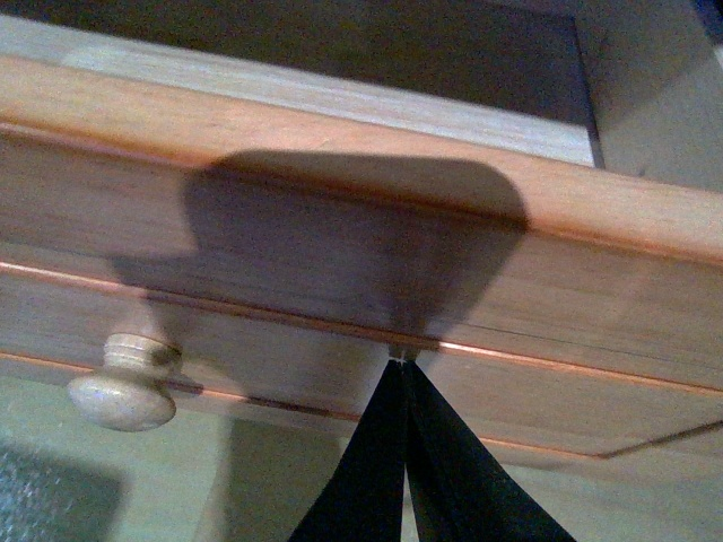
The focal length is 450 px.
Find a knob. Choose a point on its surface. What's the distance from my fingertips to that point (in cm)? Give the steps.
Where the fingertips would meet: at (397, 377), depth ≈ 10.0 cm
Knob: at (124, 395), depth ≈ 10.1 cm
Forward = object depth - fingertip depth = 10.1 - 10.0 = 0.1 cm
Right of the fingertips ≈ -6.2 cm
Down from the fingertips ≈ 0.5 cm
Total distance = √(forward² + right² + down²) = √(0.1² + (-6.2)² + 0.5²) = 6.2 cm
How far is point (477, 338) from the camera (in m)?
0.088
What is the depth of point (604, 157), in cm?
23.1
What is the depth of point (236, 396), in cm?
15.3
